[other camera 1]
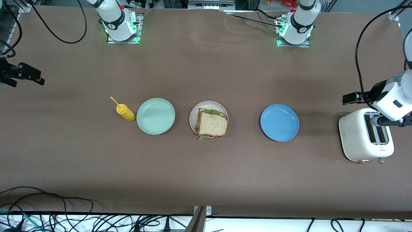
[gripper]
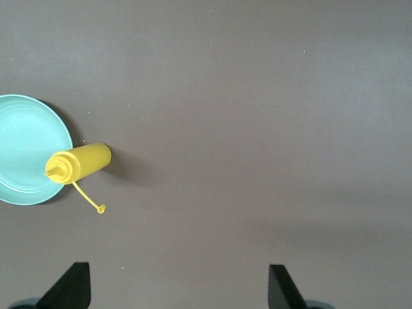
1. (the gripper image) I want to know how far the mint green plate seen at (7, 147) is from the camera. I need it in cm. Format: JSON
{"answer_cm": 55.1}
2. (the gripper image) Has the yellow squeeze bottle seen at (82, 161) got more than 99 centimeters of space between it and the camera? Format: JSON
{"answer": false}
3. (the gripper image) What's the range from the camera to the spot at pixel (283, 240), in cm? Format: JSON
{"answer_cm": 56.7}
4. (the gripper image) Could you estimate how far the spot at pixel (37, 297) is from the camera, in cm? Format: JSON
{"answer_cm": 60.2}
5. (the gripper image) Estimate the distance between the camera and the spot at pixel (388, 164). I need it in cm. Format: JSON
{"answer_cm": 54.1}
